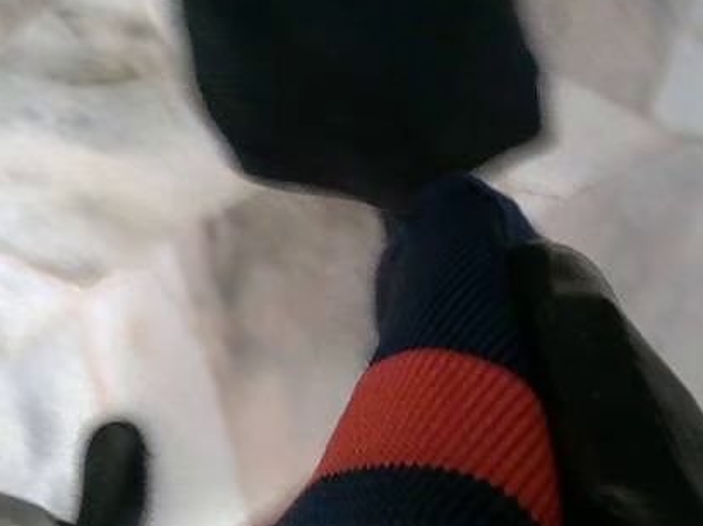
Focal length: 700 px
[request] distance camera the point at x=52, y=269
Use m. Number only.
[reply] 0.735
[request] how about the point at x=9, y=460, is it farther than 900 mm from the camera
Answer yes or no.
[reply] No
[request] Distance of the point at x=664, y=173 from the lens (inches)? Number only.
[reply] 26.8
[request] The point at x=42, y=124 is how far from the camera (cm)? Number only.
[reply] 76.8
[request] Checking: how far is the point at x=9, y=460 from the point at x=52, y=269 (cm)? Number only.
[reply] 19.7
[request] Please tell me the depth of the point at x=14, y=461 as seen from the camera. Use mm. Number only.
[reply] 707
